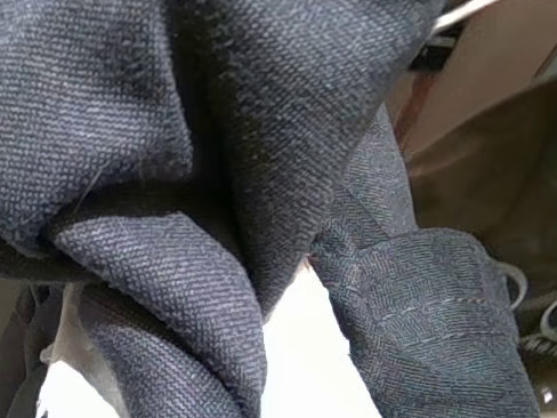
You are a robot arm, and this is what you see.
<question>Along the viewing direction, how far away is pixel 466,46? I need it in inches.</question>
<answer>Its depth is about 17.0 inches.</answer>
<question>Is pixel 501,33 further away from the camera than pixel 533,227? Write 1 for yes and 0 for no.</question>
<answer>0</answer>
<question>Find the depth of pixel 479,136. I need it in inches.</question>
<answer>About 18.6 inches from the camera.</answer>
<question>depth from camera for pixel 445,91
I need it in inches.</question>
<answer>Close to 17.7 inches.</answer>
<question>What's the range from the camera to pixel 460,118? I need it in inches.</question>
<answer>Its depth is about 18.2 inches.</answer>
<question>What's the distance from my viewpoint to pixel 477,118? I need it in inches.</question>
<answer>Estimated at 18.3 inches.</answer>
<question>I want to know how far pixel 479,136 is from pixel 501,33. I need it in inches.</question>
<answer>My estimate is 2.6 inches.</answer>
